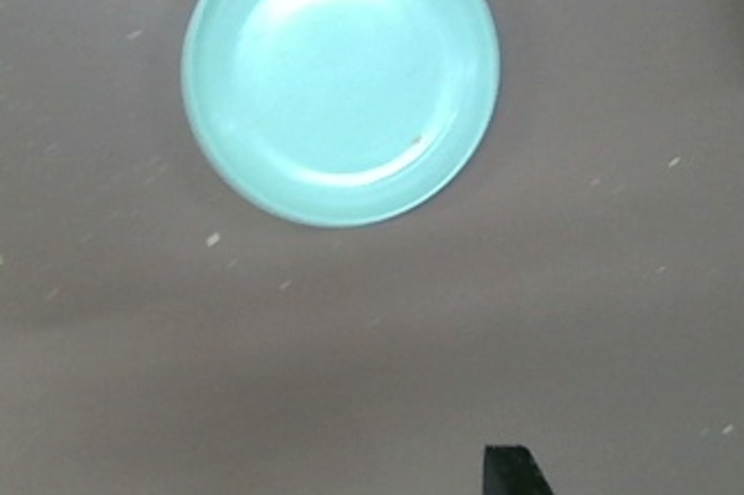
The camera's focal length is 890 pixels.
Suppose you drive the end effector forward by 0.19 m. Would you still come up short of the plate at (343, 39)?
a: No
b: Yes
b

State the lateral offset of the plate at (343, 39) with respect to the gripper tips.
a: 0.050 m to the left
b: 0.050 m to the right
b

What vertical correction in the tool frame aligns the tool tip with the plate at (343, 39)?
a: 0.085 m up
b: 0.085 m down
a

